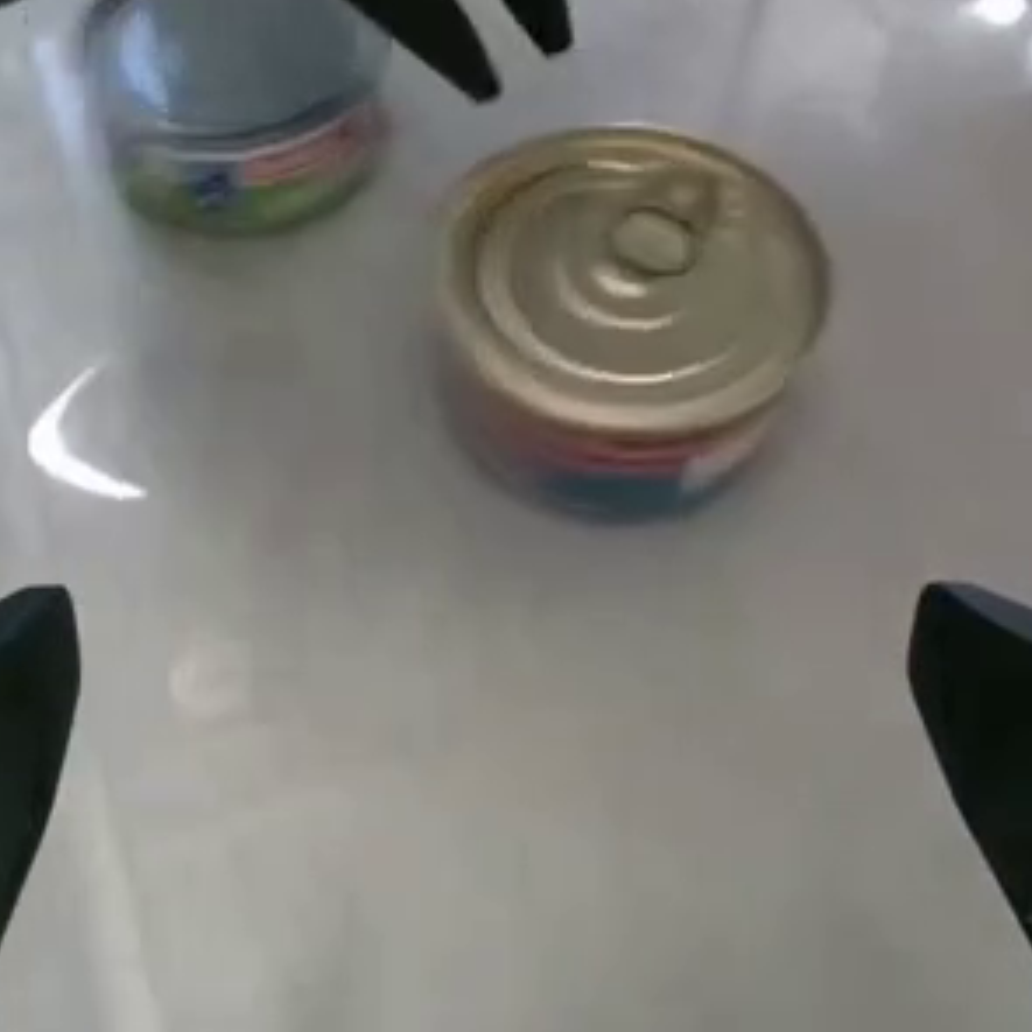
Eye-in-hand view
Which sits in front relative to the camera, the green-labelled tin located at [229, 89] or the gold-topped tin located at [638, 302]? the gold-topped tin
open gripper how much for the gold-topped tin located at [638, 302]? 0.08 m
